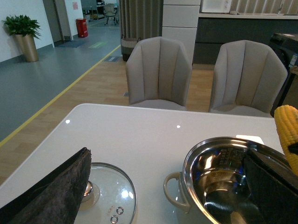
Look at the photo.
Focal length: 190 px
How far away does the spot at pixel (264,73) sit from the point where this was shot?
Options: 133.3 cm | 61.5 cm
133.3 cm

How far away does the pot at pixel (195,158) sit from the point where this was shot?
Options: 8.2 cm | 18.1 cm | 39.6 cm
39.6 cm

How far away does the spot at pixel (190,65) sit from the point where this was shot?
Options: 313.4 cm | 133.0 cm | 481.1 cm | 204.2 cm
133.0 cm

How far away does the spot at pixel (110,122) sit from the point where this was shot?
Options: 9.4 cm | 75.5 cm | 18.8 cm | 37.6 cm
75.5 cm

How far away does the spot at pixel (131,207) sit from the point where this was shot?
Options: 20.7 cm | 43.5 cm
43.5 cm

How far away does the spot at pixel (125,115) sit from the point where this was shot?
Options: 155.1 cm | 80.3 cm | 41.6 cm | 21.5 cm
80.3 cm

